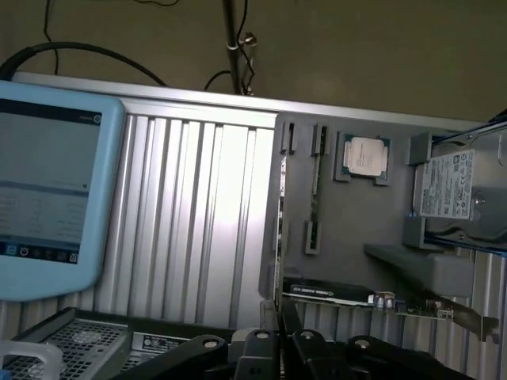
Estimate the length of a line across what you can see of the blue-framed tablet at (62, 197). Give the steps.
Real span: about 21.6 cm
Edge pixels: (62, 89), (62, 294)
Span in pixels = 294 - 89 = 205 px
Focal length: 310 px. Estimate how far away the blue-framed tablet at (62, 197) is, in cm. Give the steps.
Depth = focal length * real span / span in pixels = 310 * 21.6 / 205 = 32.7 cm
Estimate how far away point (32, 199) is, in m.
0.329
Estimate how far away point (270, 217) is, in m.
0.359
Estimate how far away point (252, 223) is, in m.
0.366
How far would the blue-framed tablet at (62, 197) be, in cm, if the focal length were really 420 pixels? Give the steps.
Depth = focal length * real span / span in pixels = 420 * 21.6 / 205 = 44.3 cm
